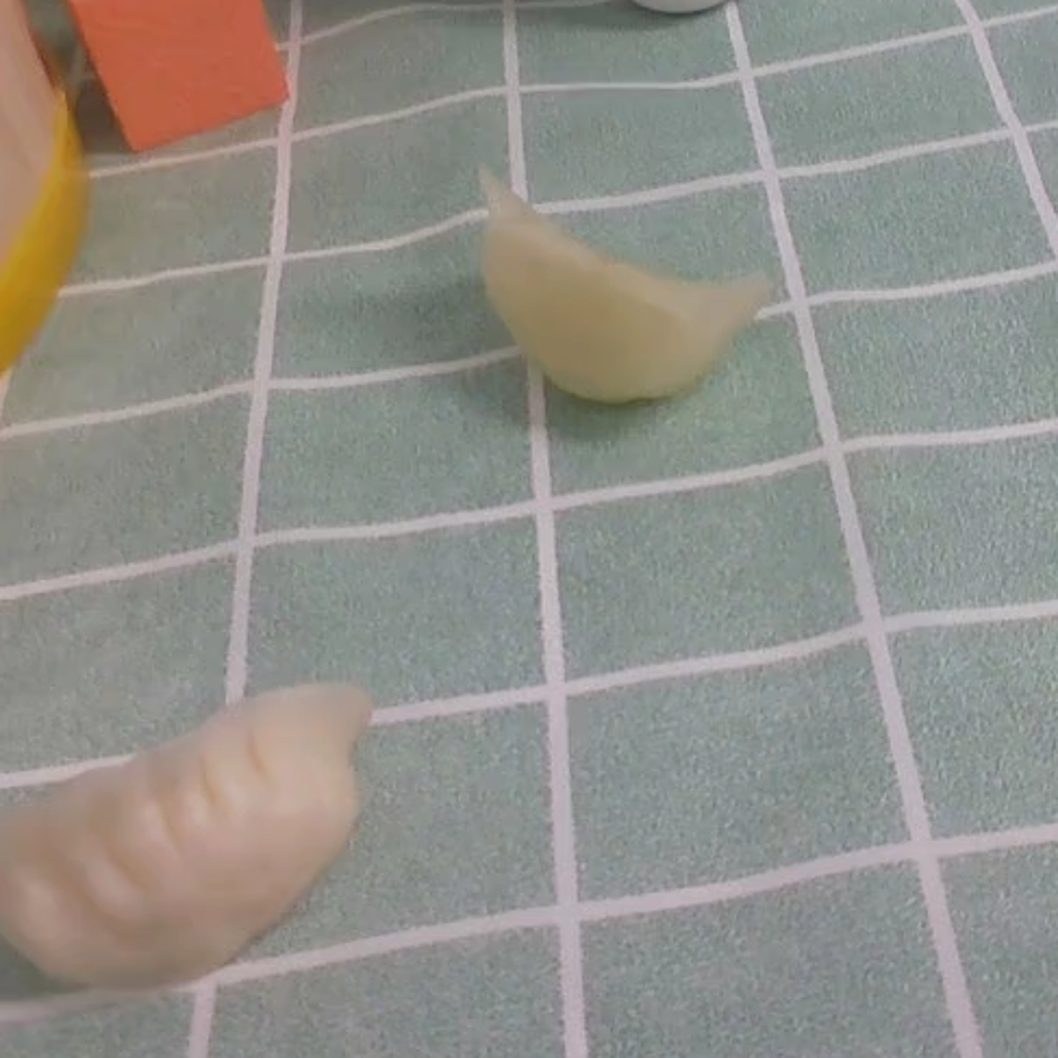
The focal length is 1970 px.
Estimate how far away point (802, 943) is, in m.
0.25
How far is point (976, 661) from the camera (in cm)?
28.1
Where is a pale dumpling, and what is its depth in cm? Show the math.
Pixel: (129, 878)
Endpoints: (142, 754), (234, 956)
Size in pixels = √((234 − 142)² + (956 − 754)²) = 222 px
True size ≈ 2.9 cm
Distance = focal length × true size / size in pixels = 1970 × 2.9 / 222 = 25.7 cm
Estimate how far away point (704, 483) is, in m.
0.32
